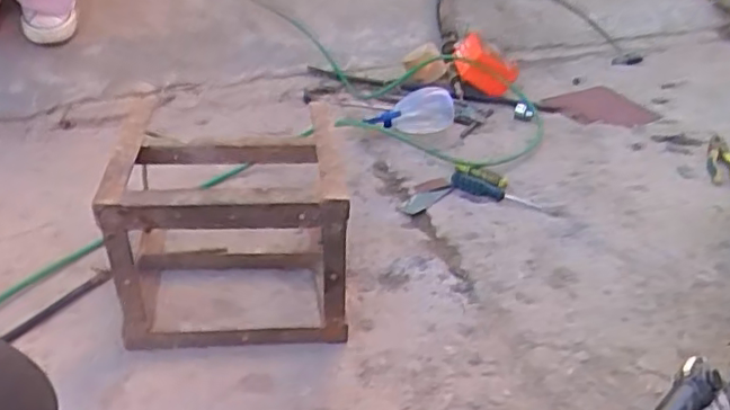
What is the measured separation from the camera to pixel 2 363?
44.2cm

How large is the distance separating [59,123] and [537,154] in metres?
0.888

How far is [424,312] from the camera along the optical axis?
3.075 ft

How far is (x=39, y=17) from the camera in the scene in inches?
54.95

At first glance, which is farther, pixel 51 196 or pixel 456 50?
pixel 456 50

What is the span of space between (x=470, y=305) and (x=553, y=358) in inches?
5.28

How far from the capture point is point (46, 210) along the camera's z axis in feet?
3.617

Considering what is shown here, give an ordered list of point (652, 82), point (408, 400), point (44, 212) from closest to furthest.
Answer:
1. point (408, 400)
2. point (44, 212)
3. point (652, 82)

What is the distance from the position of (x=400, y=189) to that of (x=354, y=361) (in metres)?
0.404

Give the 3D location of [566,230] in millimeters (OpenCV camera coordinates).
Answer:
(320, 40, 1105)

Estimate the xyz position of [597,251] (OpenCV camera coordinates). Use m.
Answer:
(0.357, 0.072, 1.066)

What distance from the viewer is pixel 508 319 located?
940 mm

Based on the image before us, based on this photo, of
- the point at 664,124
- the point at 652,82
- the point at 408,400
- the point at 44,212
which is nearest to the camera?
the point at 408,400

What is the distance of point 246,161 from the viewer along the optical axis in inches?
35.34

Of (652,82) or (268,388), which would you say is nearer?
(268,388)

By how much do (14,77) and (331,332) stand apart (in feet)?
2.985

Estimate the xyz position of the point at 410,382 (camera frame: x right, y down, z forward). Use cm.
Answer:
(5.5, 21.4, 83.9)

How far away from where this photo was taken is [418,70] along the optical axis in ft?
4.604

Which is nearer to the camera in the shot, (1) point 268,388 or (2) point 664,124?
(1) point 268,388

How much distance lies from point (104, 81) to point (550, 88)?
0.942 m

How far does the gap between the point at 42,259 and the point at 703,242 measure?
1.002 m

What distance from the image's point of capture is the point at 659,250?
3.492 ft

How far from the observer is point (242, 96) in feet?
4.702
